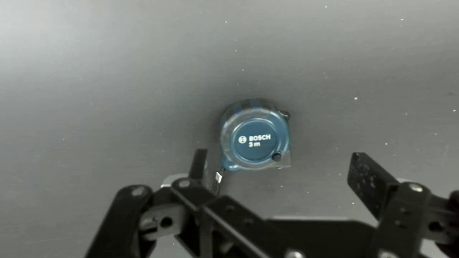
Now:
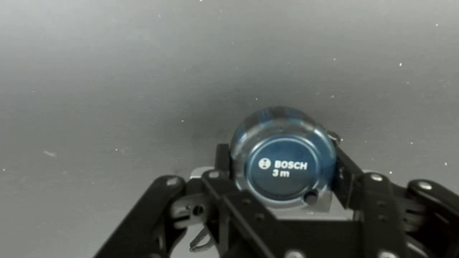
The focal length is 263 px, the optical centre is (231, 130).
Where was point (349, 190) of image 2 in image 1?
on the gripper
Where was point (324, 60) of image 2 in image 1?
[329, 150]
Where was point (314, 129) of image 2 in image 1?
moved
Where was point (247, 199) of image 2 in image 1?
on the gripper
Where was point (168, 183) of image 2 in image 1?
on the gripper
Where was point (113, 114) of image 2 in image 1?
hidden
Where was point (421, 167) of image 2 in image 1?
hidden
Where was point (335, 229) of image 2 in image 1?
on the gripper
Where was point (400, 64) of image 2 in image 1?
[386, 143]
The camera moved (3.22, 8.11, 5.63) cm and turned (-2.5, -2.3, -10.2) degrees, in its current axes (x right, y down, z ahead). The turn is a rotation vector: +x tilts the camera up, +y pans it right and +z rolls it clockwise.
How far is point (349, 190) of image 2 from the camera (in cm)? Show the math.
Same point in image 1: it moves with the camera, so can't triangulate
Estimated depth ≈ 13.3 cm
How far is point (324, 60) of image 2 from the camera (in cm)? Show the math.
Same point in image 1: (329, 150)
Lens distortion: small
Corrected for the turn = (329, 150) rotated by (2.5, 2.3, 10.2) degrees = (337, 157)
Disparity in y = 157 − 60 = 97 px
Pixels from centre = 157 − 130 = 27 px
Depth = (focal length × move down − pixels from centre × move ahead) / disparity = (263 × 8.11 − 27 × 5.63) / 97 = (2132.93 − 152.01) / 97 = 1980.92 / 97 = 20.4 cm
